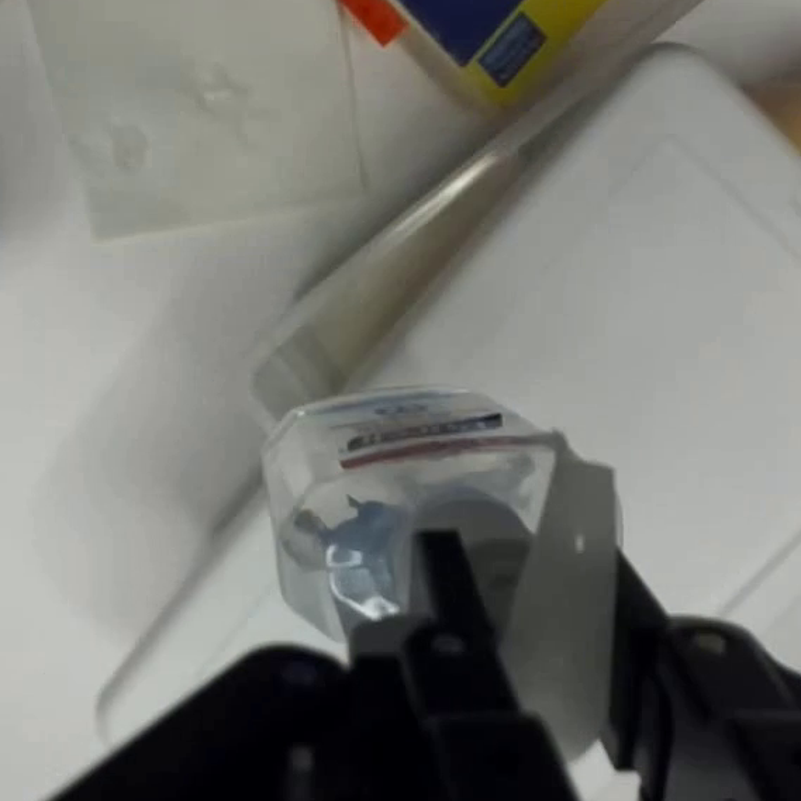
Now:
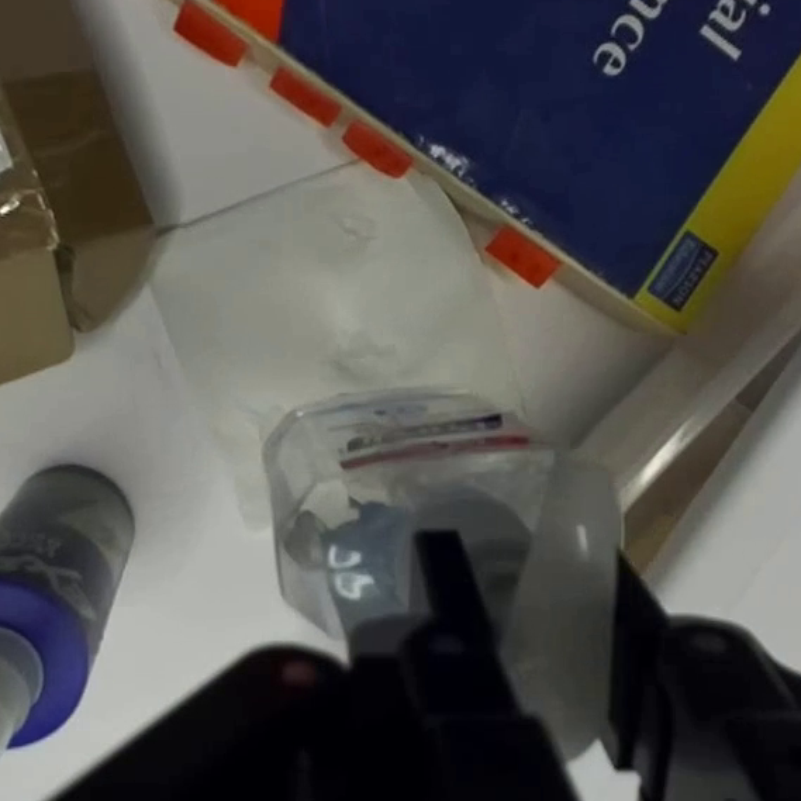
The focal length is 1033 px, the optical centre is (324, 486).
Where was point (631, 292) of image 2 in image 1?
[463, 61]
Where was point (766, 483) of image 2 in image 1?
[528, 229]
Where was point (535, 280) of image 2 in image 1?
[382, 38]
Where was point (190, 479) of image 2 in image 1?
[44, 183]
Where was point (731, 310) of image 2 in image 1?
[556, 101]
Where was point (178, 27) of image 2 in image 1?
out of view
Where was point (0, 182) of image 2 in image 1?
out of view
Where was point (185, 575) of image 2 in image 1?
[30, 275]
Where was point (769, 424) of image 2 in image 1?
[539, 177]
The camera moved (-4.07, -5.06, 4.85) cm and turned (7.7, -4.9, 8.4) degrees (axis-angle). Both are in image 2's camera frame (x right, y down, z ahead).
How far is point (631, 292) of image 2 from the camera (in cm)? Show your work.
Same point in image 1: (463, 61)
Lens distortion: small
With the camera's turn undone = (463, 61) rotated by (-7.7, 4.9, -8.4) degrees = (494, 190)
Parallax in x = 494 − 631 = -137 px
Pixels from centre = 494 − 324 = 170 px
Depth = (focal length × move right − pixels from centre × move ahead) / parallax = (1033 × (-4.07) − 170 × 4.85) / (-137) = (-4204.31 − 824.5) / (-137) = -5028.81 / (-137) = 36.7 cm
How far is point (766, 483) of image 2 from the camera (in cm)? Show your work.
Same point in image 1: (528, 229)
Lens distortion: small
With the camera's turn undone = (528, 229) rotated by (-7.7, 4.9, -8.4) degrees = (585, 336)
Parallax in x = 585 − 766 = -181 px
Pixels from centre = 585 − 324 = 261 px
Depth = (focal length × move right − pixels from centre × move ahead) / parallax = (1033 × (-4.07) − 261 × 4.85) / (-181) = (-4204.31 − 1265.85) / (-181) = -5470.16 / (-181) = 30.2 cm
